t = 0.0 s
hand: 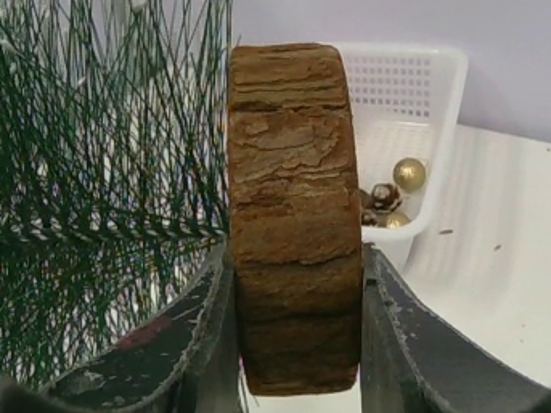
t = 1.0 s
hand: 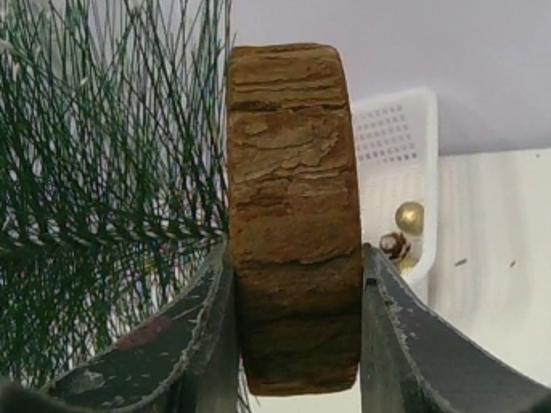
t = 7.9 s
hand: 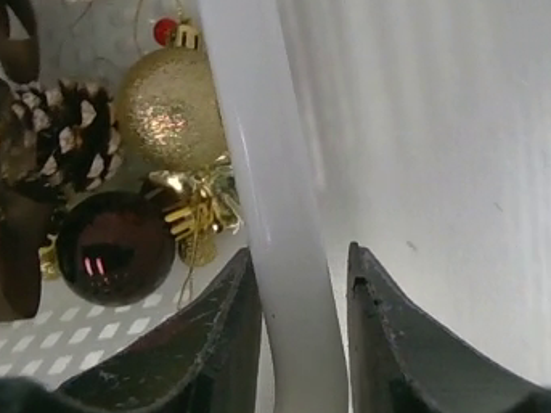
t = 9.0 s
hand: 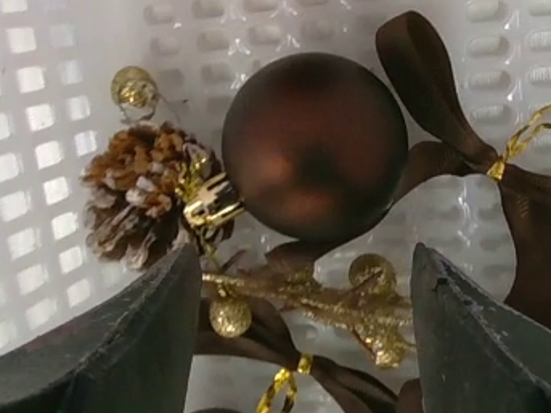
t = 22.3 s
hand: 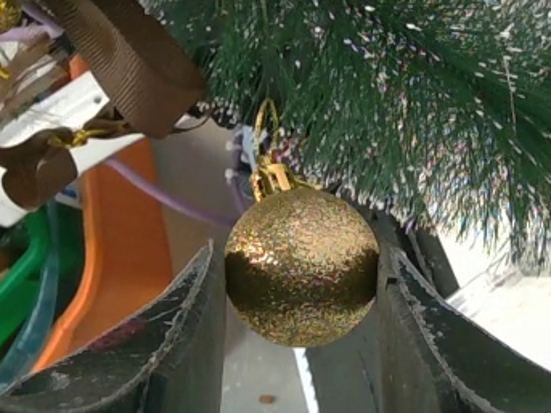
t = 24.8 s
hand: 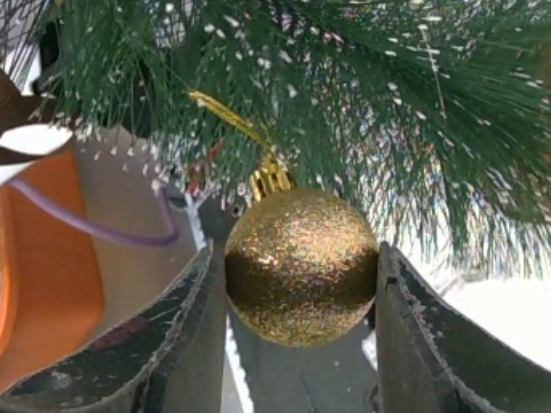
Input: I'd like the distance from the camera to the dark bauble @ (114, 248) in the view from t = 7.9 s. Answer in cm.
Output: Close to 17.8 cm.
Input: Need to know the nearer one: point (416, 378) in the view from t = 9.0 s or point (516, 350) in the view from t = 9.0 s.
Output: Pretty sure it's point (516, 350) in the view from t = 9.0 s.
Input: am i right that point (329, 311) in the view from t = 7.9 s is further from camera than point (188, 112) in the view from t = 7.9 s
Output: nope
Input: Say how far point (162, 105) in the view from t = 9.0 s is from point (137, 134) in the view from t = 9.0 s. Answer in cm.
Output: Straight line: 2.1 cm.
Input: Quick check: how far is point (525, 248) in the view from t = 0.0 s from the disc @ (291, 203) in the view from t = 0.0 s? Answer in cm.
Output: Around 58.2 cm.
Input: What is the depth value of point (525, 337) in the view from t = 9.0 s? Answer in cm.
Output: Its depth is about 9.1 cm.
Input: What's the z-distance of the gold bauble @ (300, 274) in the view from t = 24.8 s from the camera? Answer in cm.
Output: Somewhere near 13.8 cm.
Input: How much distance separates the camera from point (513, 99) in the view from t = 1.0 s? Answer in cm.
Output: I'd say 75.6 cm.
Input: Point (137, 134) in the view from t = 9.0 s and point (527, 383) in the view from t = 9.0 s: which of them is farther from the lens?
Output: It's point (137, 134) in the view from t = 9.0 s.
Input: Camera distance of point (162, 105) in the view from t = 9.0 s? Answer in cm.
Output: 20.2 cm from the camera.
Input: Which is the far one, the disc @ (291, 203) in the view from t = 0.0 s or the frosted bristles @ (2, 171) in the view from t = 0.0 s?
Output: That's the frosted bristles.
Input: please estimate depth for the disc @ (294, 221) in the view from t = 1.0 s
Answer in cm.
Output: Maybe 12.4 cm.
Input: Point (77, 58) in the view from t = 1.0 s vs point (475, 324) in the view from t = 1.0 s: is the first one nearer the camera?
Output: yep
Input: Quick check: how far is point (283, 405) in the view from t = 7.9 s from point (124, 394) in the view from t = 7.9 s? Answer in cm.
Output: Just about 6.3 cm.
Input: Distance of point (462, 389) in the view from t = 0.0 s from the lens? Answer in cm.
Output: Estimated at 7.1 cm.
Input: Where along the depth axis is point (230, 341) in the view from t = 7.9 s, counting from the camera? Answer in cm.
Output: Roughly 9.3 cm.
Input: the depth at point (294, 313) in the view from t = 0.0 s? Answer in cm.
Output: The depth is 12.7 cm.
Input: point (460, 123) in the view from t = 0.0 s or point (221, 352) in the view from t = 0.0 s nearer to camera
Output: The nearer one is point (221, 352) in the view from t = 0.0 s.
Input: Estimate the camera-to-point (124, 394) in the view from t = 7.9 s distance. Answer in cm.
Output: 7.1 cm.
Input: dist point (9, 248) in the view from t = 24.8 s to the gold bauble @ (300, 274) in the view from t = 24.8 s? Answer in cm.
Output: approx 46.5 cm
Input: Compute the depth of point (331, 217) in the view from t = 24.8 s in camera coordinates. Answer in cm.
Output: That's 14.5 cm.
